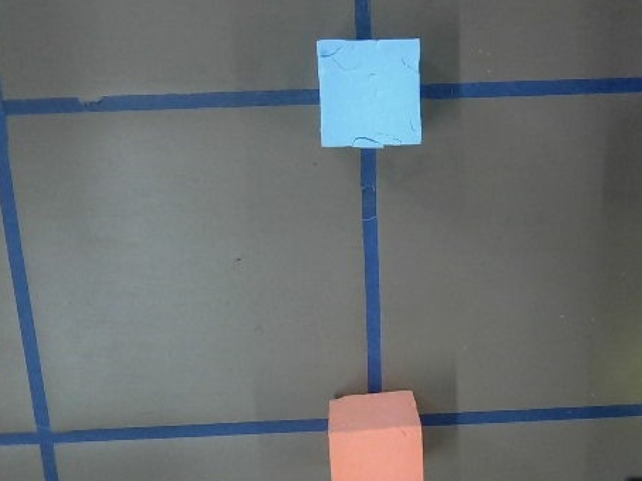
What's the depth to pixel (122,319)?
Estimated at 47.8 centimetres.
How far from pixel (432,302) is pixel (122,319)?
roughly 22.1 centimetres
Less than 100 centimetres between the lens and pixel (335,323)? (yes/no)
yes
